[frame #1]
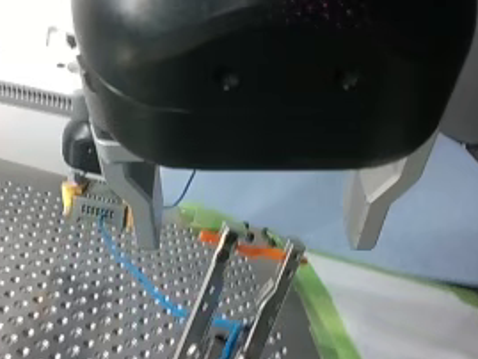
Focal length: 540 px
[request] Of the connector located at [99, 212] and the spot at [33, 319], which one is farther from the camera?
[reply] connector located at [99, 212]
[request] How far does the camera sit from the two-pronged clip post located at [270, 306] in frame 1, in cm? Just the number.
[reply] 19.3
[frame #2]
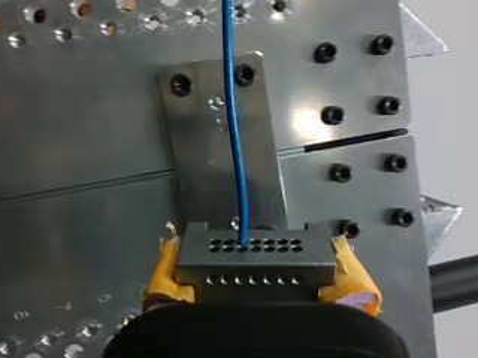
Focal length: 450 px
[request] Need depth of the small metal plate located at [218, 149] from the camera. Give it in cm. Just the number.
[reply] 21.8
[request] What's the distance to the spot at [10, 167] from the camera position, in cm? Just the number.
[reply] 21.0
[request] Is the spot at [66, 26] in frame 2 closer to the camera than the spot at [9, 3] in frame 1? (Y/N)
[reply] Y
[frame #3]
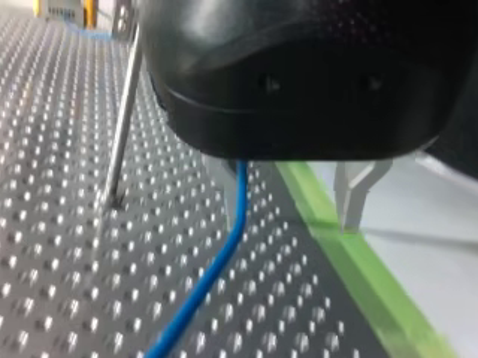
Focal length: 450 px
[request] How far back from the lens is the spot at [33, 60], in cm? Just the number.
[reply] 49.0
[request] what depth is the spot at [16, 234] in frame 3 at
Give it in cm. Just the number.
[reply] 25.4
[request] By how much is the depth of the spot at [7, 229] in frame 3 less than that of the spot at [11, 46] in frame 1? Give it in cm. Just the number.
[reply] 7.3
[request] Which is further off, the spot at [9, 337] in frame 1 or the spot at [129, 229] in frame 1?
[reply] spot at [129, 229] in frame 1
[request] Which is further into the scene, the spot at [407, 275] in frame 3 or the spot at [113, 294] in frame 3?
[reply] spot at [407, 275] in frame 3
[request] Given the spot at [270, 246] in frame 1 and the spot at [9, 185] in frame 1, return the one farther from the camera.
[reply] spot at [270, 246] in frame 1
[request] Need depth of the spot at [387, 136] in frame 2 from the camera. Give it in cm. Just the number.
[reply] 23.8
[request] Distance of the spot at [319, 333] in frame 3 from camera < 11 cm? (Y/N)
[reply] N
